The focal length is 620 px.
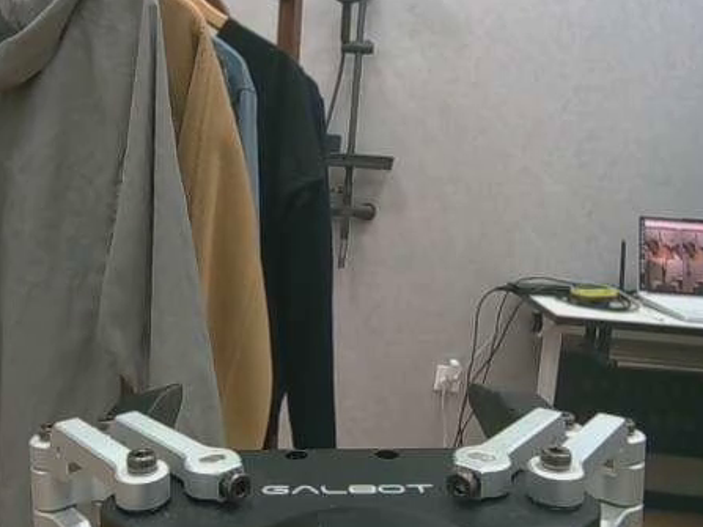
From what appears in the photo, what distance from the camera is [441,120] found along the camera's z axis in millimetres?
2122

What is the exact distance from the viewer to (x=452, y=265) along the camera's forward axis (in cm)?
218.3

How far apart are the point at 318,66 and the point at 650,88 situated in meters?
1.08

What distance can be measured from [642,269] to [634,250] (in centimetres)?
23.9

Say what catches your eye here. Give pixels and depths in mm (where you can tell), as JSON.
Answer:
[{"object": "grey jacket", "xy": [57, 247], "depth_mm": 628}, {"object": "tan coat", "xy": [217, 230]}]

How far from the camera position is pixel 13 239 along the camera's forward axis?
62.5 cm

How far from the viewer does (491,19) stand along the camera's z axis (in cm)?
207.9

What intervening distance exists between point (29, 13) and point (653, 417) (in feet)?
6.64

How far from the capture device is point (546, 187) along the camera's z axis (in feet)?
7.04

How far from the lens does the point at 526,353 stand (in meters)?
2.19

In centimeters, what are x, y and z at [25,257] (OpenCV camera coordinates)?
(-34.2, -0.6, 62.5)

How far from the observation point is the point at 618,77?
210.0 centimetres

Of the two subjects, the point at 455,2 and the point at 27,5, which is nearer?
the point at 27,5

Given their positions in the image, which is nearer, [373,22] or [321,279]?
[321,279]

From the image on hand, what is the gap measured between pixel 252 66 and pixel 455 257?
1407 mm

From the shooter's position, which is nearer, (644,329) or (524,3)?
(644,329)

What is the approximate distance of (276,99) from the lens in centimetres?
89.9

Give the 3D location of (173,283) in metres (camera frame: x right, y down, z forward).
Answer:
(-0.178, 0.021, 0.612)
